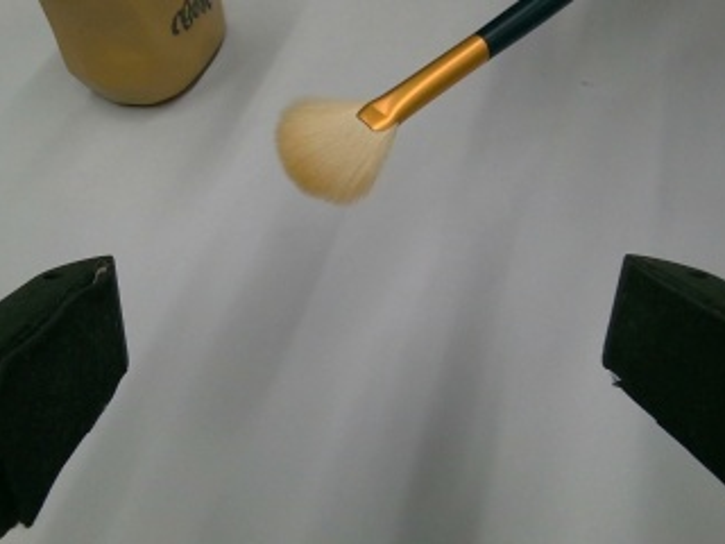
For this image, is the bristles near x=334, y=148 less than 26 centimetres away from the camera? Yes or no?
yes

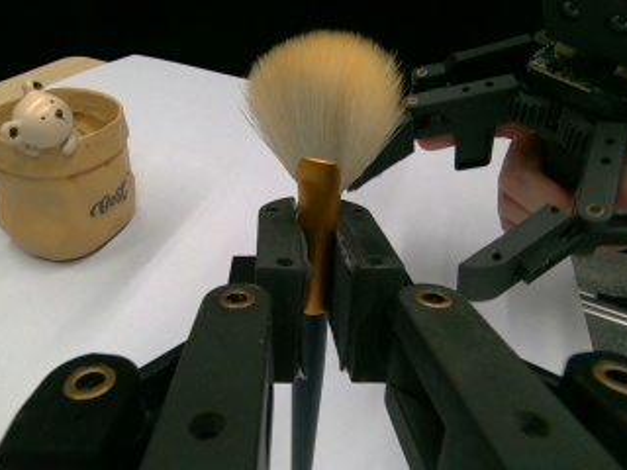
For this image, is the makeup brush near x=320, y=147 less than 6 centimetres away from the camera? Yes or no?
no

